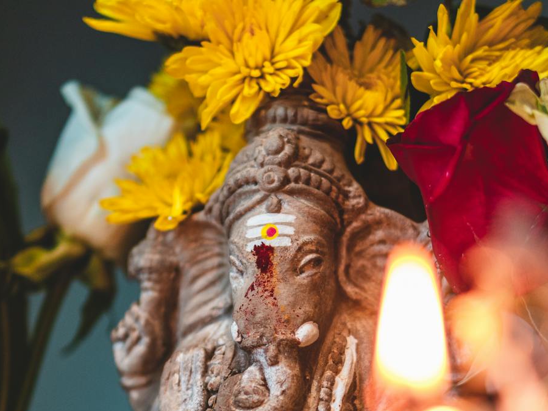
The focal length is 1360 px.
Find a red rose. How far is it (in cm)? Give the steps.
Location: (488, 187)
Opposite edges: (441, 103), (542, 282)
Size in the image = sqrt((542 - 441)^2 + (282 - 103)^2) = 206 px
True size: about 6.4 cm
Distance from the camera = focal length * true size / size in the image = 1360 * 6.4 / 206 = 42.3 cm
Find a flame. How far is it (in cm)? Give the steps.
Location: (411, 325)
Opposite edges: (407, 245), (415, 396)
Size in the image = sqrt((415 - 407)^2 + (396 - 245)^2) = 151 px
True size: about 4.3 cm
Distance from the camera = focal length * true size / size in the image = 1360 * 4.3 / 151 = 38.7 cm
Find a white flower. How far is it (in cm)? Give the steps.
Location: (99, 161)
Opposite edges: (75, 236), (133, 89)
Size in the image = sqrt((133 - 75)^2 + (236 - 89)^2) = 158 px
True size: about 6.4 cm
Distance from the camera = focal length * true size / size in the image = 1360 * 6.4 / 158 = 55.1 cm
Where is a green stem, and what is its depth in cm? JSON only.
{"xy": [35, 362], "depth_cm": 58.7}
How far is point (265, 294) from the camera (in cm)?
44.5
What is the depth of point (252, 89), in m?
0.451
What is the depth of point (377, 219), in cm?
46.7
